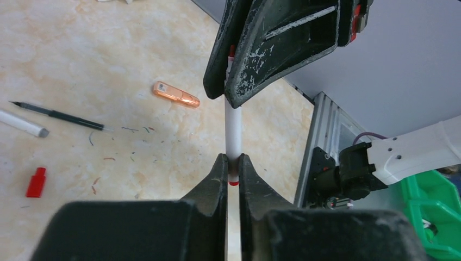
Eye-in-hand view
Query: Suppose the right side of the image were blacked out. Would the red cap seen at column 37, row 179 be hidden?
Result: no
Query: Seen from the wrist camera, if a straight sideways move brings the gripper against the red cap seen at column 37, row 179, which side of the red cap seen at column 37, row 179, right or left, stays untouched?
Result: left
